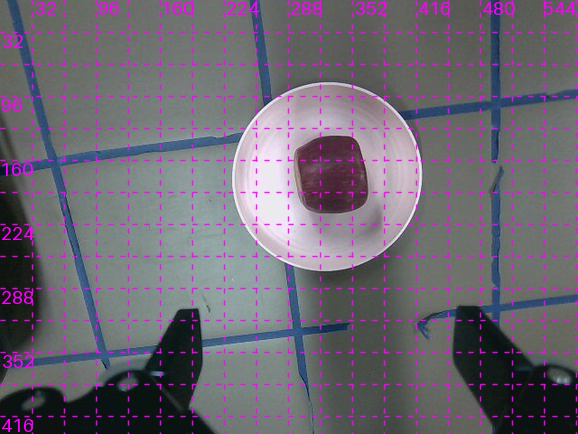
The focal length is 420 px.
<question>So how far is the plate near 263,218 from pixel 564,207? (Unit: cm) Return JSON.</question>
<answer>{"result_cm": 33.6}</answer>
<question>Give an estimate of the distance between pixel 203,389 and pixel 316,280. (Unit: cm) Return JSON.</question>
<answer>{"result_cm": 19.7}</answer>
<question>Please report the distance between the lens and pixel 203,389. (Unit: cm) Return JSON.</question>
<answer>{"result_cm": 51.9}</answer>
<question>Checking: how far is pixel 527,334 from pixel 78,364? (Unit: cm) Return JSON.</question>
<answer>{"result_cm": 54.3}</answer>
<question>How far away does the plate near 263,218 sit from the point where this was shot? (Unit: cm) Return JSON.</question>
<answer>{"result_cm": 45.4}</answer>
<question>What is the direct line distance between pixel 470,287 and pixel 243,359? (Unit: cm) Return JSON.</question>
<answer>{"result_cm": 28.1}</answer>
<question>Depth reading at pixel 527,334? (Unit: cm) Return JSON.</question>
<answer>{"result_cm": 50.8}</answer>
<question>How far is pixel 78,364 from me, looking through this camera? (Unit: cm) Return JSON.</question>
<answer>{"result_cm": 50.7}</answer>
